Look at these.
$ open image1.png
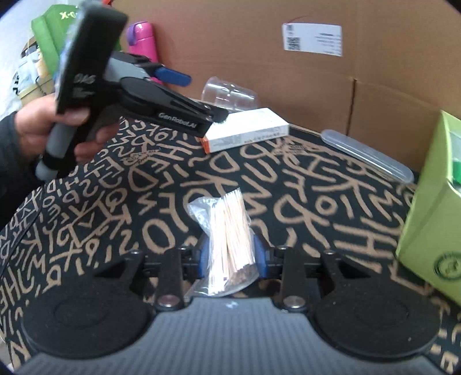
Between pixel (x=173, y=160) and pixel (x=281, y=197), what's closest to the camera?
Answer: Looking at pixel (x=173, y=160) and pixel (x=281, y=197), what sits nearer the lens is pixel (x=281, y=197).
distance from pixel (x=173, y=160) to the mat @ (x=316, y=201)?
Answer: From pixel (x=173, y=160) to the mat @ (x=316, y=201) it is 176 millimetres.
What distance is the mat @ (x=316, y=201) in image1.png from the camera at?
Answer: The mat @ (x=316, y=201) in image1.png is at a depth of 190 millimetres.
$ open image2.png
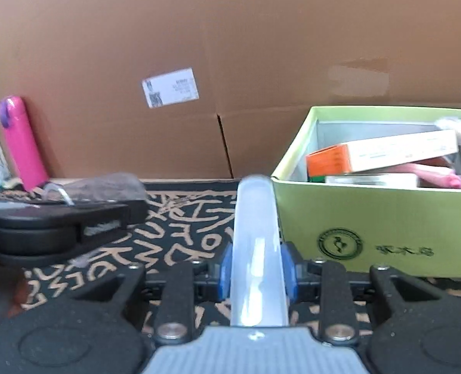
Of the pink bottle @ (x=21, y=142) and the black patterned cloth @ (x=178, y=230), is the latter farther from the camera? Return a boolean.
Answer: False
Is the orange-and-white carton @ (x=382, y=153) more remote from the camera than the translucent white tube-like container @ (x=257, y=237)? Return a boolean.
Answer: True
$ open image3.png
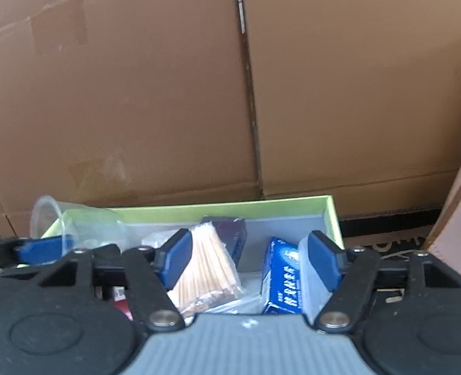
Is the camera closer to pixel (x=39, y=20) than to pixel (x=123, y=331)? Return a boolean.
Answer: False
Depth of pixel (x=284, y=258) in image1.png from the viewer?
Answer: Measured from the camera, pixel (x=284, y=258) in image1.png is 86 millimetres away.
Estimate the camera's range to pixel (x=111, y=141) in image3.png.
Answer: The camera is separated from pixel (x=111, y=141) in image3.png by 319 millimetres.
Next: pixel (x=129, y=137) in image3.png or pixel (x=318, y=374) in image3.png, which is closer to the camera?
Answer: For pixel (x=129, y=137) in image3.png versus pixel (x=318, y=374) in image3.png, closer to the camera is pixel (x=318, y=374) in image3.png.
